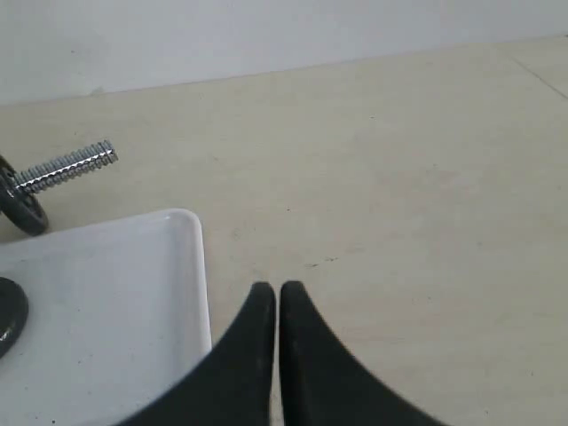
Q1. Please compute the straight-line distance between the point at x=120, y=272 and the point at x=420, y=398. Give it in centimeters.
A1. Roughly 24.4cm.

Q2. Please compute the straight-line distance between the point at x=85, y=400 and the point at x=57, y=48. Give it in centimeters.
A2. Roughly 50.2cm.

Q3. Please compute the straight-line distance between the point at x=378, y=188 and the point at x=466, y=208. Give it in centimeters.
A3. Roughly 7.8cm.

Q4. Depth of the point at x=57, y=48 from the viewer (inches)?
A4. 23.9in from the camera.

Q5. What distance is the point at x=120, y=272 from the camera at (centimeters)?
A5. It's about 36.2cm away.

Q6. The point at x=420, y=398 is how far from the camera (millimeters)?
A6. The camera is 257mm from the point at x=420, y=398.

